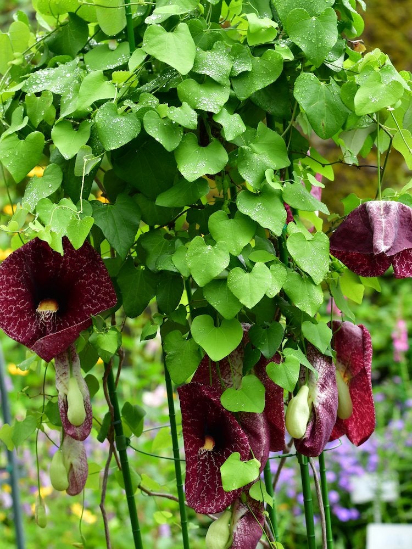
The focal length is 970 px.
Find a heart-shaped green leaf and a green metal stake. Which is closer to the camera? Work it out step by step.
Heart-shaped green leaf: at (313, 33), depth ≈ 119.3 cm
Green metal stake: at (271, 494), depth ≈ 139.1 cm
Depths: 119.3 < 139.1
Answer: heart-shaped green leaf
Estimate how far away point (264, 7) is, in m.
1.28
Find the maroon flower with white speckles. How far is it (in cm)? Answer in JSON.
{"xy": [355, 381], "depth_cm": 134.3}
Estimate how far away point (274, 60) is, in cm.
120.5
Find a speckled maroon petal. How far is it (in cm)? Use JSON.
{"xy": [208, 460], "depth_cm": 123.7}
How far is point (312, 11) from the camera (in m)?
1.21
